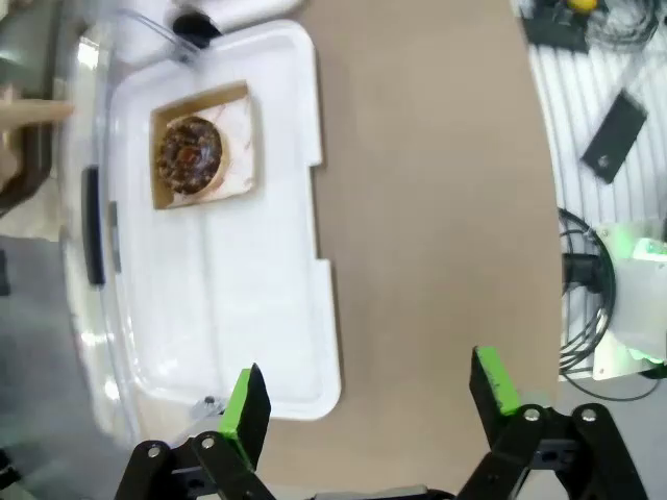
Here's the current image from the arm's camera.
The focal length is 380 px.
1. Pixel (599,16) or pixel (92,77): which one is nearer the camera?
That would be pixel (92,77).
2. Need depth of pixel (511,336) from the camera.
It's about 368 millimetres away.
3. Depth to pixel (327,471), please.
I'd say 434 millimetres.
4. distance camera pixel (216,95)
405 millimetres, roughly.
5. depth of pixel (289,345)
Roughly 420 millimetres.
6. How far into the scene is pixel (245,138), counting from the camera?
Somewhere near 415 millimetres.
